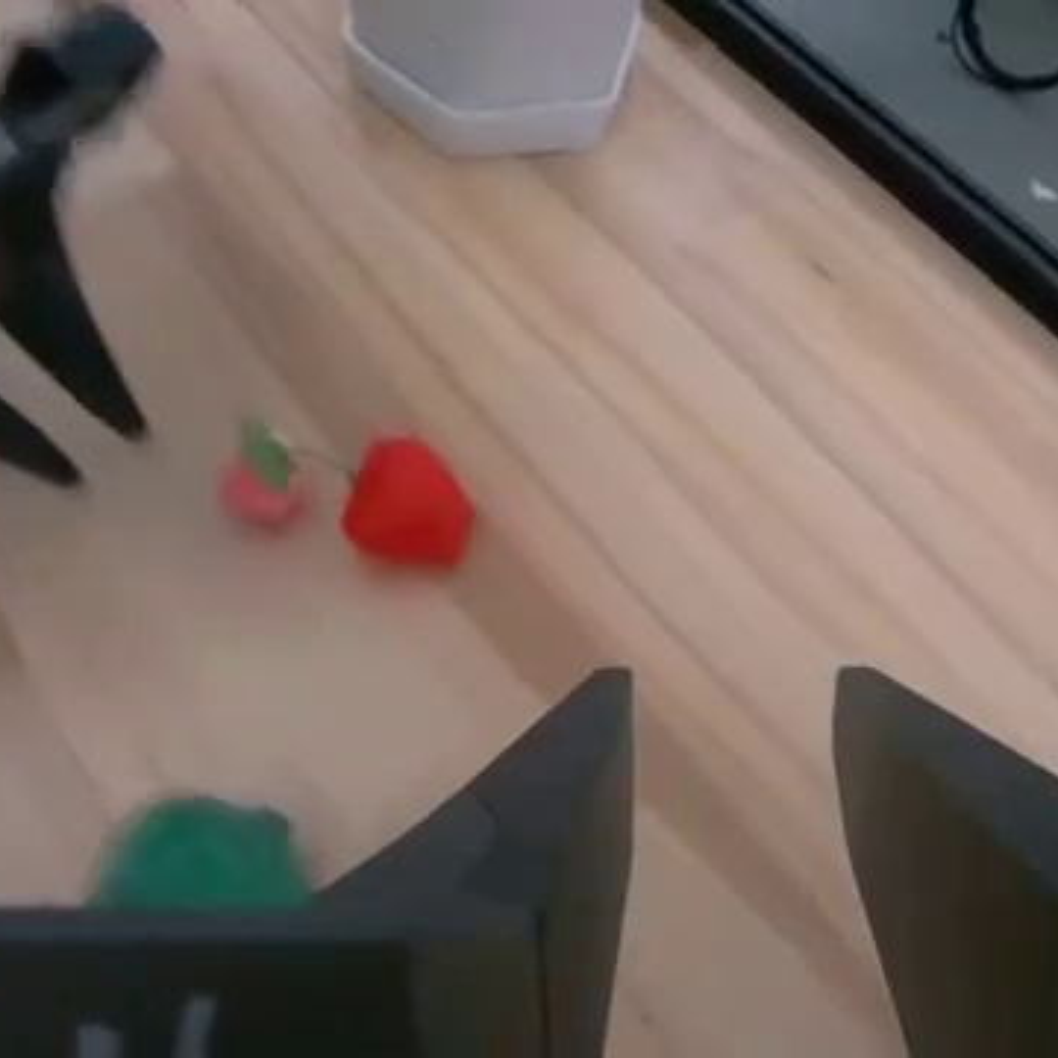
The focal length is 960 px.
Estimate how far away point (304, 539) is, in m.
0.310
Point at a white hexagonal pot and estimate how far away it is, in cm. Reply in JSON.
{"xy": [498, 72], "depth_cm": 37.3}
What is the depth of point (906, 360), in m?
0.390
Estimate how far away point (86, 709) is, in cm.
27.5
